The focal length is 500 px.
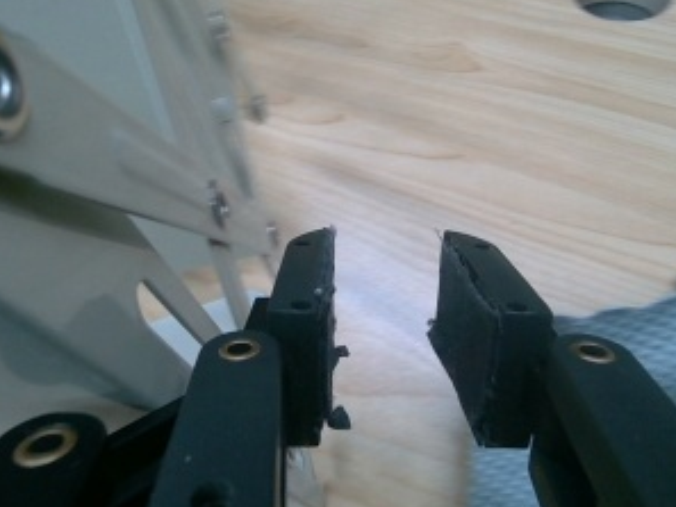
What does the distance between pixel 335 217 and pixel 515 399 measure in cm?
14.5

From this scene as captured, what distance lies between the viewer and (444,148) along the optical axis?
0.748 ft

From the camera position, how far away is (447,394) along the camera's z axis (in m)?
0.165

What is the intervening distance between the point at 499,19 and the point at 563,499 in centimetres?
27.6

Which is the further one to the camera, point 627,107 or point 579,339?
point 627,107

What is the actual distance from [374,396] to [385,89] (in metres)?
0.162

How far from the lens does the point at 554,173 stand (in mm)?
210

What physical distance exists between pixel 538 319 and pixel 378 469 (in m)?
0.100

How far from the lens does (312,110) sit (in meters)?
0.257

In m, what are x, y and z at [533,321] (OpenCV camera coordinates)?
(0.030, 0.010, 0.075)

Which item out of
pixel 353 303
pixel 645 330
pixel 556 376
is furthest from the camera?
pixel 353 303

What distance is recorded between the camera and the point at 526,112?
0.765 feet

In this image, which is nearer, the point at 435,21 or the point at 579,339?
the point at 579,339

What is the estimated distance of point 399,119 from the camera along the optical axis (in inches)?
9.59

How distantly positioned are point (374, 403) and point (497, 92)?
0.546 feet

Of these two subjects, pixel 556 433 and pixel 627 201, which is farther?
pixel 627 201

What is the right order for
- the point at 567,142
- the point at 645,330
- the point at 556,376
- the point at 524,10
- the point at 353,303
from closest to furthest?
the point at 556,376, the point at 645,330, the point at 353,303, the point at 567,142, the point at 524,10

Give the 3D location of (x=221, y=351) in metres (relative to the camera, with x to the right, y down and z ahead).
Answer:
(-0.017, 0.014, 0.072)

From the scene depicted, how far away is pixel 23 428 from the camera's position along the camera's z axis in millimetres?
61

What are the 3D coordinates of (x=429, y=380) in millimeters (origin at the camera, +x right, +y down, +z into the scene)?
(31, 44, 168)

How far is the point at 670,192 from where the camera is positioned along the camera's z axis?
196 millimetres

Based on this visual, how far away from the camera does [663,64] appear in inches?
9.35
